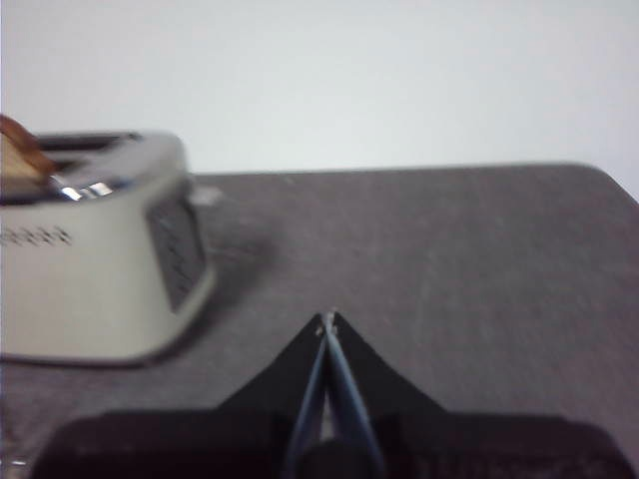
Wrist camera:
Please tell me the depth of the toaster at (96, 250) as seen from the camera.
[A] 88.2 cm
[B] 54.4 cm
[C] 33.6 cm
C
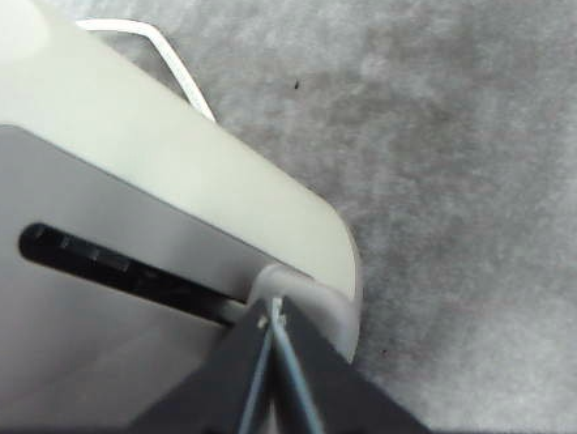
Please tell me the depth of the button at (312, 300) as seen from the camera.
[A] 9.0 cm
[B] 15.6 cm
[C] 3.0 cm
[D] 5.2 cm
B
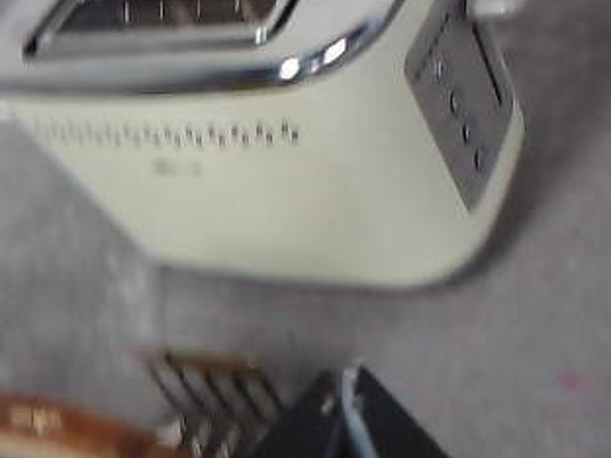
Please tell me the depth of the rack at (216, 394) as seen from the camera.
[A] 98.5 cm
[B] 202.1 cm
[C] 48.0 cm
C
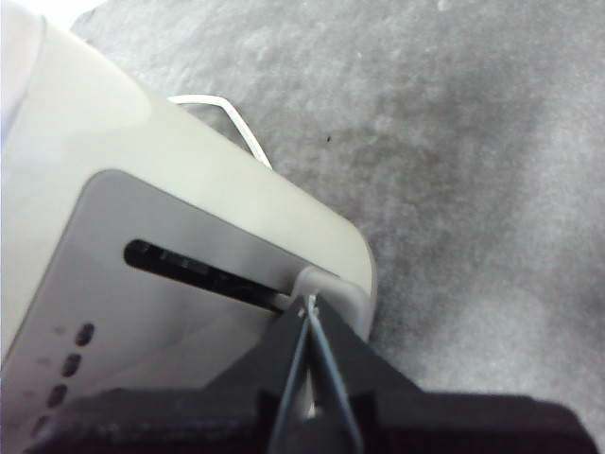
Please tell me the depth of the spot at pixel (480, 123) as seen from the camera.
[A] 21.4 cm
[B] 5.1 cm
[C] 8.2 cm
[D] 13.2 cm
A
